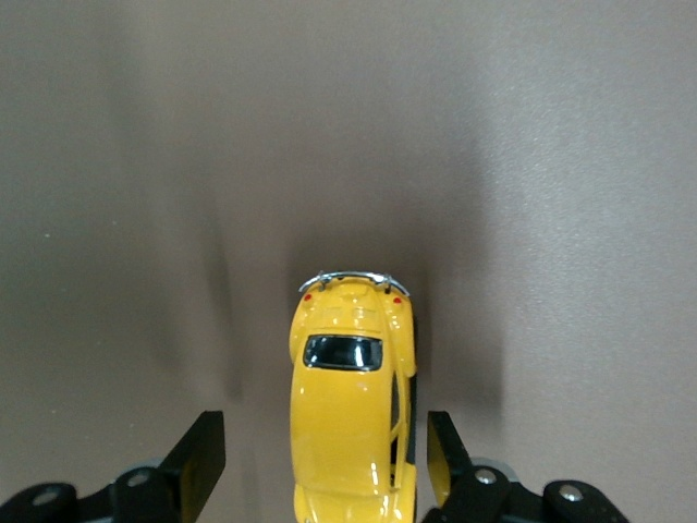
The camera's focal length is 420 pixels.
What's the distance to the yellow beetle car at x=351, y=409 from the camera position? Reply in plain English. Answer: It's about 5.4 inches away.
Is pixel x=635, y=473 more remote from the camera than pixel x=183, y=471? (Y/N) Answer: Y
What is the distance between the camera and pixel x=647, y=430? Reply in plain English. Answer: 6.0 inches, roughly.
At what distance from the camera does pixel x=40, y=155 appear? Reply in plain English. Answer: Maybe 7.2 inches.
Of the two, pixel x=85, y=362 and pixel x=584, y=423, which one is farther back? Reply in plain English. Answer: Pixel x=85, y=362 is more distant.
